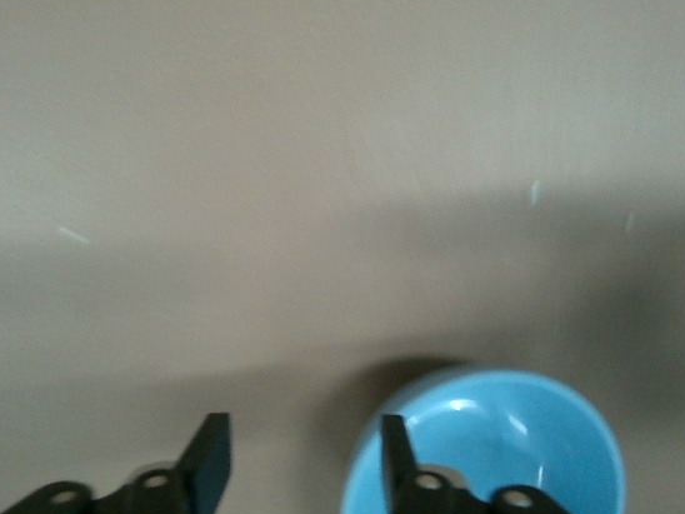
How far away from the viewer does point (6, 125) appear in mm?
218

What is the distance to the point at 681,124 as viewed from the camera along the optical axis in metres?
0.261

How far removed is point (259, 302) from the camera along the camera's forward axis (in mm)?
241

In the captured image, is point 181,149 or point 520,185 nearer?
point 181,149

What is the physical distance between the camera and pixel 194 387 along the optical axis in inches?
9.49

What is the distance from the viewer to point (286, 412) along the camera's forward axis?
0.816ft

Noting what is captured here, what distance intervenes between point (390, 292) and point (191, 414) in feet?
0.391

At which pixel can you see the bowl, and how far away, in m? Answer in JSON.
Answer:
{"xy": [516, 445], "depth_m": 0.253}

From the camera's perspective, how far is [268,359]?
245 mm

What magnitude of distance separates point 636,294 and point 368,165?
166mm

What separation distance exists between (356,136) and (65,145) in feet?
0.446

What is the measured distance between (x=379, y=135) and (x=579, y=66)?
109 millimetres

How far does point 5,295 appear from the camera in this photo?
0.738 feet

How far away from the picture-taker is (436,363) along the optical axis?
0.842 feet

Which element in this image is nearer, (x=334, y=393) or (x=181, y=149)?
(x=181, y=149)

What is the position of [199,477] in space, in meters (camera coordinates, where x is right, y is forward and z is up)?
(-0.037, 0.121, -0.056)

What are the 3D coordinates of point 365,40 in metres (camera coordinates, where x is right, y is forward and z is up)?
(0.011, 0.235, 0.103)
